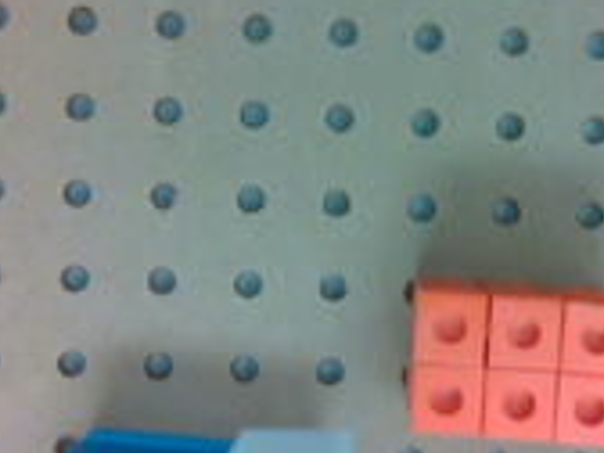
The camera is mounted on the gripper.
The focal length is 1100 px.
Of the surface at (77,404) and the surface at (444,357), the one in front from the camera's view is the surface at (444,357).
From where the picture was taken, the surface at (253,102) is about 12.6 in away.
Seen from the camera, the surface at (364,390) lies at a depth of 12.7 in.
Relative to the camera, the surface at (267,260) sits at a depth of 12.7 in.
The vector from the surface at (253,102) to the surface at (77,404) has a length of 4.0 in.
Going straight from the surface at (444,357) to the surface at (62,231) covers 4.6 in.
The surface at (62,231) lies at roughly 12.8 in from the camera.
